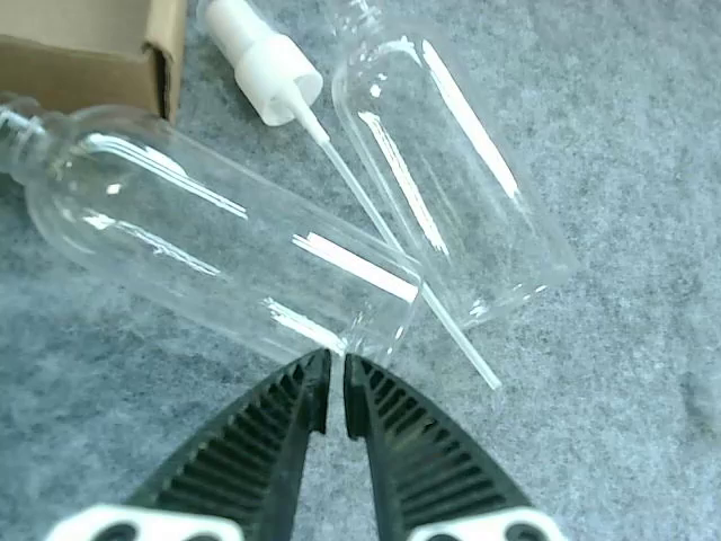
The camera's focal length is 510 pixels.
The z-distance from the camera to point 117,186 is 0.13 m.
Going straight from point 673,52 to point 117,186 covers 0.25 m.
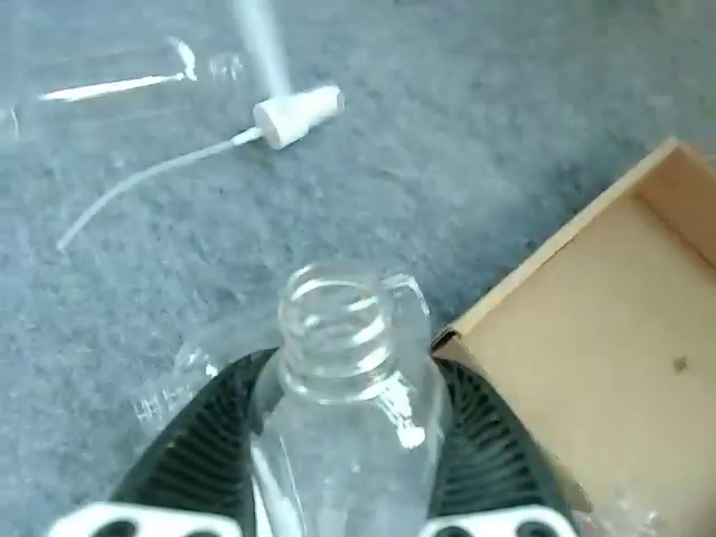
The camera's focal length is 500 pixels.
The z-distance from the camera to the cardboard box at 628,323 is 0.24 m.
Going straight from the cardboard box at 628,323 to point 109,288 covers 0.23 m.
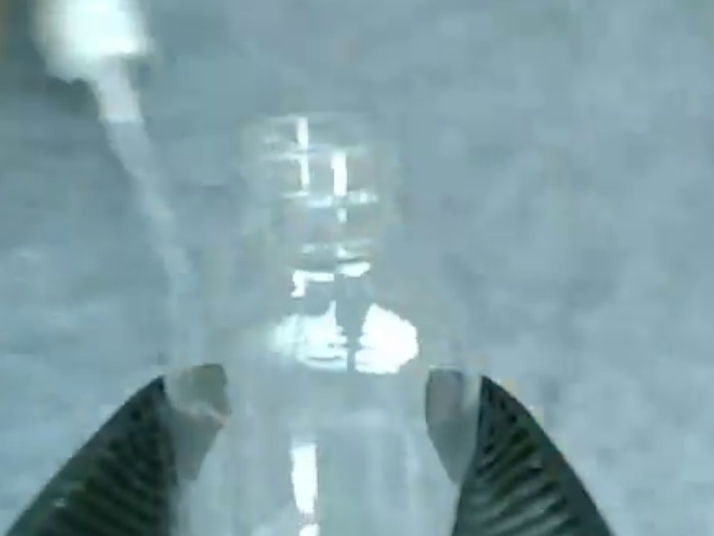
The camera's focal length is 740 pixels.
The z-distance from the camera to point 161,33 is 0.21 m.
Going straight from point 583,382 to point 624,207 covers 0.06 m.
